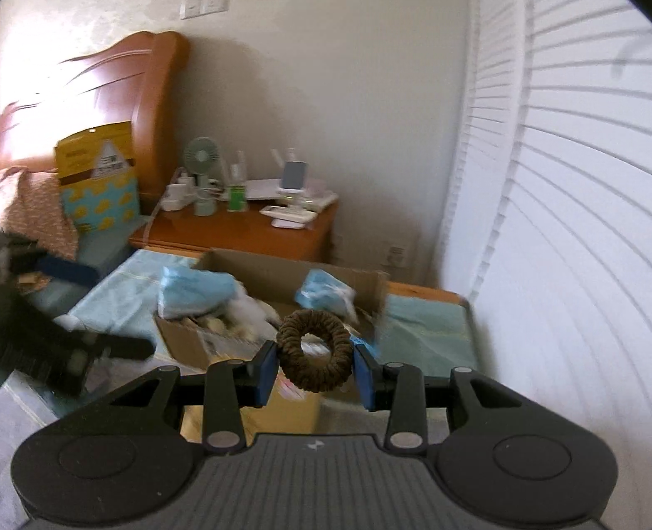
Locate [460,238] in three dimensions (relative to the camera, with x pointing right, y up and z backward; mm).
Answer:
(323, 65, -698)

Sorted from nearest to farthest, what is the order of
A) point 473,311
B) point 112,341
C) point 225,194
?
1. point 112,341
2. point 473,311
3. point 225,194

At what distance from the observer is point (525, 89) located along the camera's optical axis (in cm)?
27.7

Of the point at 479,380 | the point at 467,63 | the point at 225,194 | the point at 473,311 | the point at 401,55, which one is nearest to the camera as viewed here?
the point at 479,380

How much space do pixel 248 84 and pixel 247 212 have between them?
1.388 ft

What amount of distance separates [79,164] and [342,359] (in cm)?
90.2

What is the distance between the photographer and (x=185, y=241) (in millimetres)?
668

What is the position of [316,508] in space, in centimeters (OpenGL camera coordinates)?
(-0.1, -3.6, -3.5)

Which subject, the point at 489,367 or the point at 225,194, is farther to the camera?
the point at 225,194

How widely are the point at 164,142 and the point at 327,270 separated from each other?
2.497 ft

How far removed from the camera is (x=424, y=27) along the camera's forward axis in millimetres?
646

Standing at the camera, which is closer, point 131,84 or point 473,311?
point 473,311

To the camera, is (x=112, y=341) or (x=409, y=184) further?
(x=409, y=184)

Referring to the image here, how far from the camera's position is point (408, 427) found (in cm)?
5.9

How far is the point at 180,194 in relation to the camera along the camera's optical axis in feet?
2.676

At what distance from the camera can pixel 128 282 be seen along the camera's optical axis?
1.396 ft

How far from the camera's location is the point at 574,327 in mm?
177

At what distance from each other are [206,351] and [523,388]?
1.007 feet

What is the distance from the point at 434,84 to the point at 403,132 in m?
0.174

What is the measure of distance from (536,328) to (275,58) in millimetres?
931

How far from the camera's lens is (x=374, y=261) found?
3.442ft

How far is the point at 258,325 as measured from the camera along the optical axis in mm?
323

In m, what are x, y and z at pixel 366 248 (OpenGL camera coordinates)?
(0.135, 0.056, -1.030)
